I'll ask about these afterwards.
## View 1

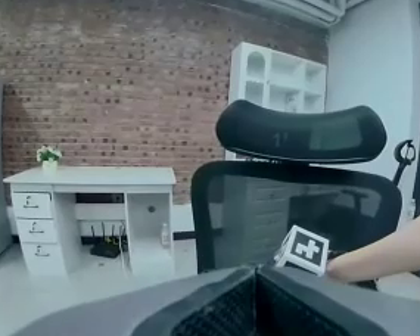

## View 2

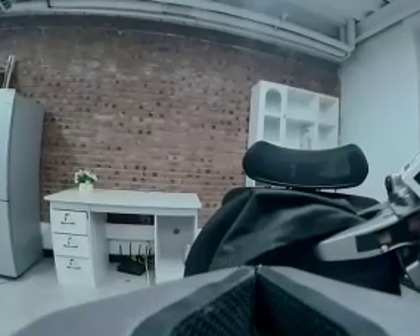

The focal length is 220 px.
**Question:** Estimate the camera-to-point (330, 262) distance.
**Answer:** 0.20 meters

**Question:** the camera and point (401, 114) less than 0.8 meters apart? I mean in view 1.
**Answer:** nope

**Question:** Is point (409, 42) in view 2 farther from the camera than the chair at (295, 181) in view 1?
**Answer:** yep

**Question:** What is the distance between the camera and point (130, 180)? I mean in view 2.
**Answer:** 2.12 meters

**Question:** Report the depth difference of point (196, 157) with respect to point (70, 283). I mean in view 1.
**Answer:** 0.70 meters

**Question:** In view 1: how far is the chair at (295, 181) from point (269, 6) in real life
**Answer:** 2.25 meters

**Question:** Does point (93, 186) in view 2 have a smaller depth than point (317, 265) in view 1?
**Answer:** nope

